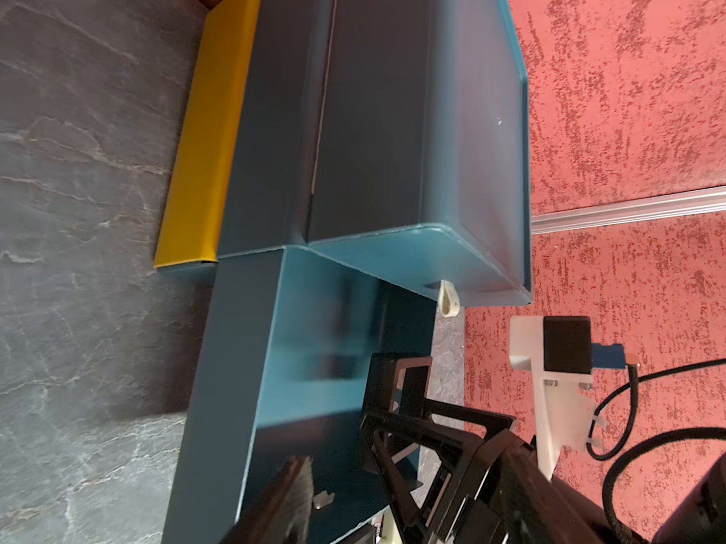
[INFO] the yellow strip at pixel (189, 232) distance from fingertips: 19.7 cm.
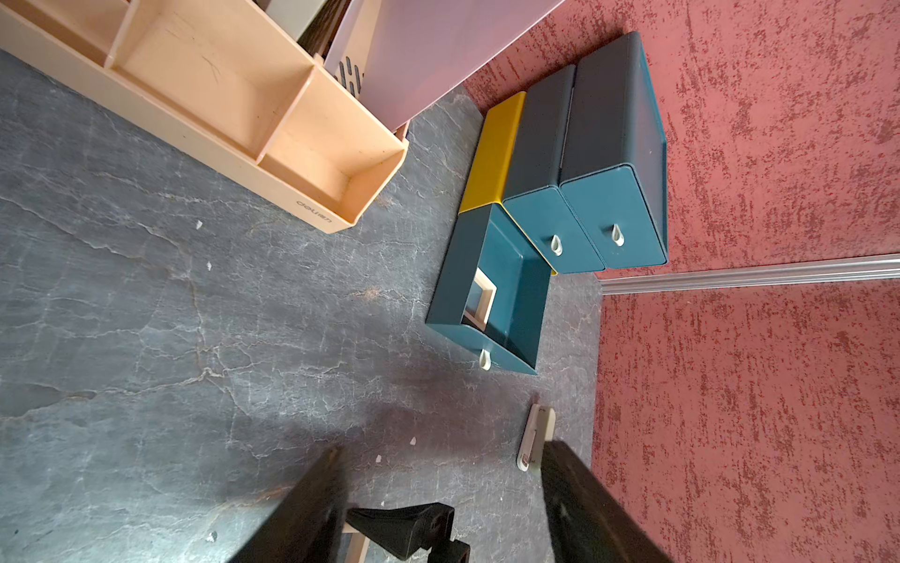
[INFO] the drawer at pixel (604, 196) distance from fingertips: 32.8 cm.
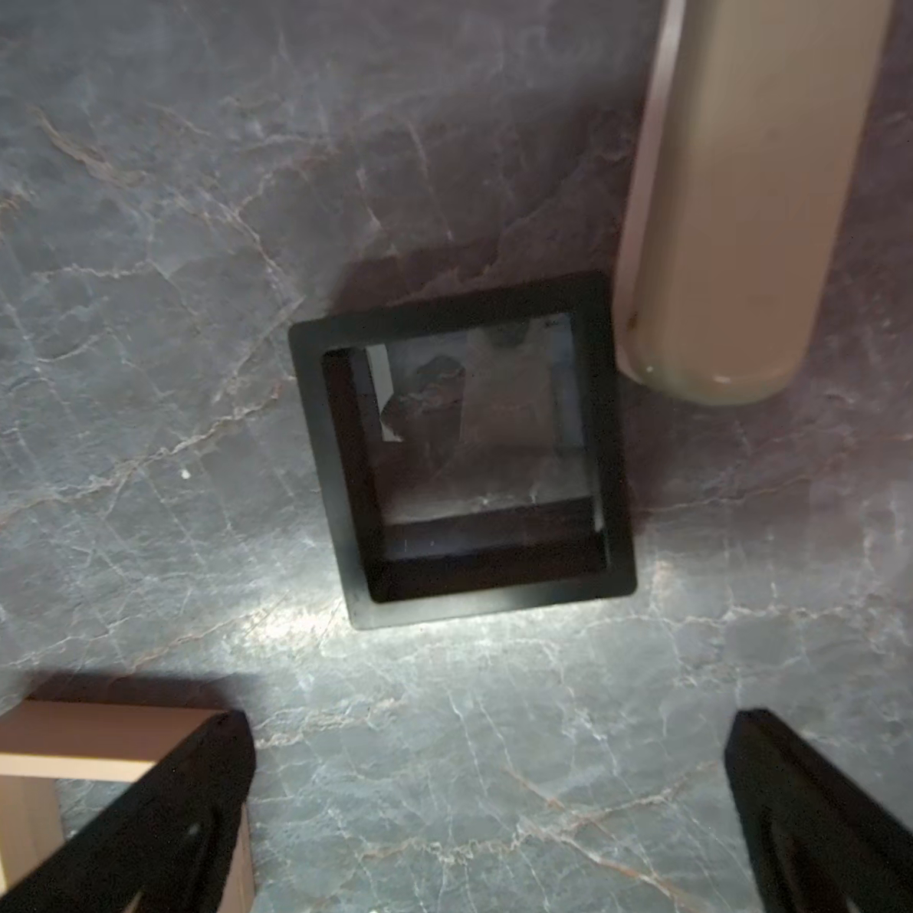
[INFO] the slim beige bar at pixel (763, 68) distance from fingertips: 11.5 cm.
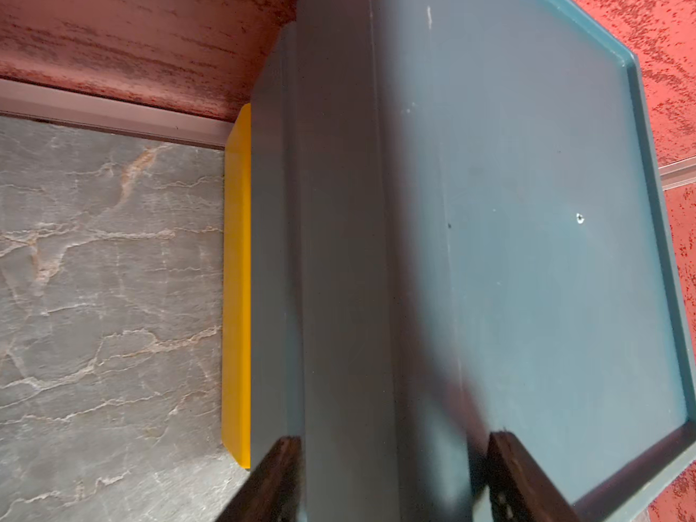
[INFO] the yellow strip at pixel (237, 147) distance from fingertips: 21.2 cm.
